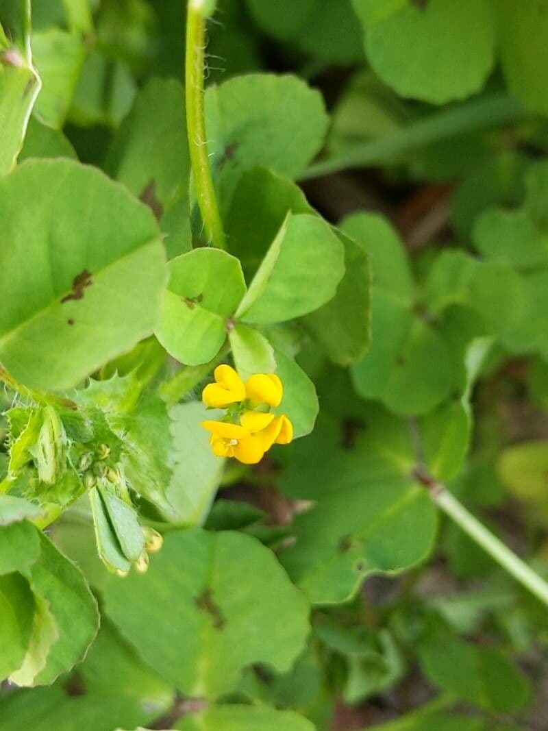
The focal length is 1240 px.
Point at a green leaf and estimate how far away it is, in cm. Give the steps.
Position in the image: (210, 610)
Edges: (107, 603), (307, 618)
Span in pixels = √((307 - 107)² + (618 - 603)²) = 201 px
Actual span ≈ 2.0 cm
Depth = focal length × actual span / span in pixels = 1240 × 2.0 / 201 = 12.3 cm
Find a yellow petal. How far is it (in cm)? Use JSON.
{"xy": [225, 429], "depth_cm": 10.3}
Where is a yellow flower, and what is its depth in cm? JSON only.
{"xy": [233, 442], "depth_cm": 10.4}
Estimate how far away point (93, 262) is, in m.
0.101
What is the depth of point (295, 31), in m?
0.163
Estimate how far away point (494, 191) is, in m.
0.177
